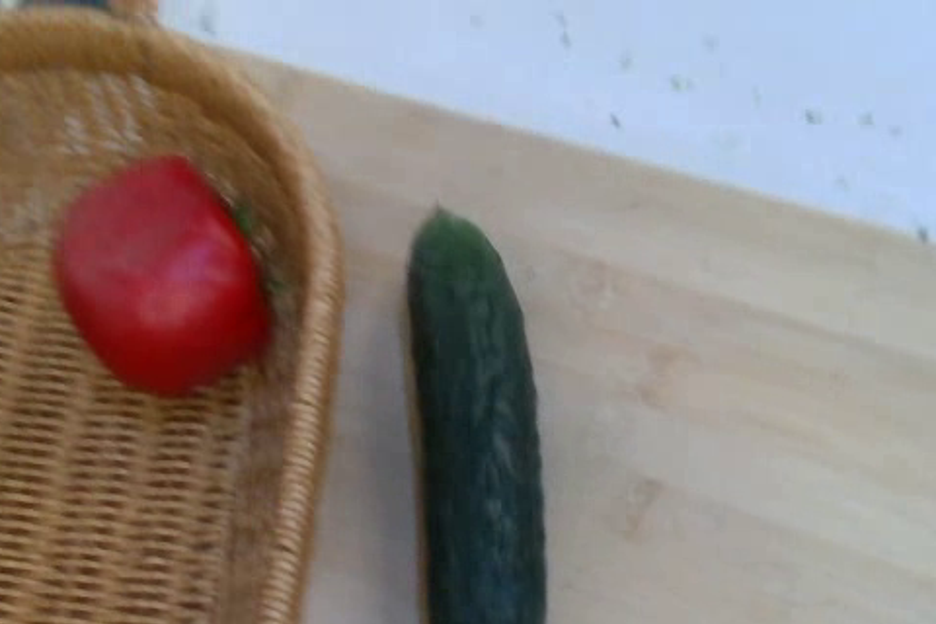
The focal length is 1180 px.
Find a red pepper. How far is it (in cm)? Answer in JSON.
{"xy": [158, 273], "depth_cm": 37.0}
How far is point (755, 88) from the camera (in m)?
0.470
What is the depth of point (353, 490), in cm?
41.3
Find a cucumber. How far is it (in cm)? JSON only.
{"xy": [484, 566], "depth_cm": 34.6}
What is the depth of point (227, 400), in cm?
42.2
